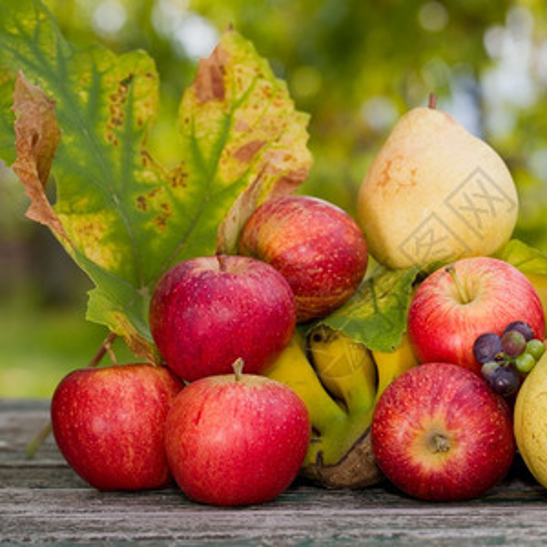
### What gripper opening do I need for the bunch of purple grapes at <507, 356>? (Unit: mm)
36

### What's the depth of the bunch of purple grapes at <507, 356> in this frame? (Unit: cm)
72.5

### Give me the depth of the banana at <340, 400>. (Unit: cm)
81.0

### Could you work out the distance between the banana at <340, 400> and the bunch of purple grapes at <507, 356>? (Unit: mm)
125

